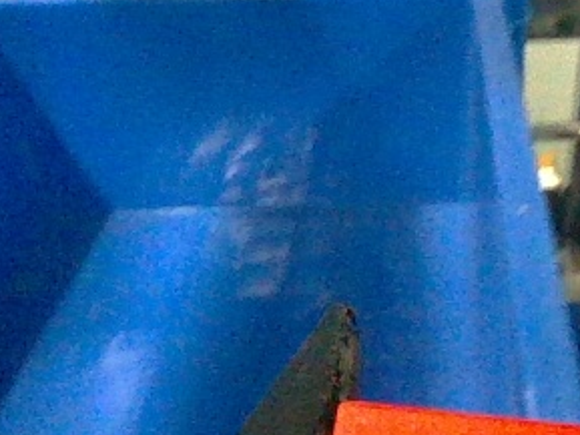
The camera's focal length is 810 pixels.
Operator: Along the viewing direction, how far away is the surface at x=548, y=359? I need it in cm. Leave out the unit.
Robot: 23.6
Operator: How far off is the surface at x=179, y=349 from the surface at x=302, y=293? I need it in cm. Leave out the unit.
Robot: 8.2
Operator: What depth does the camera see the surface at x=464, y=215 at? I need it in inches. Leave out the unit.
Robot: 22.2
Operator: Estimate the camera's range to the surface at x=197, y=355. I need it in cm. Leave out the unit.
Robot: 50.1
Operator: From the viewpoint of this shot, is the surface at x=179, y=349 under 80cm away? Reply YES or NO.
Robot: YES
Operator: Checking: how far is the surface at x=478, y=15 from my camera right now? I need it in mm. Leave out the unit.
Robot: 450
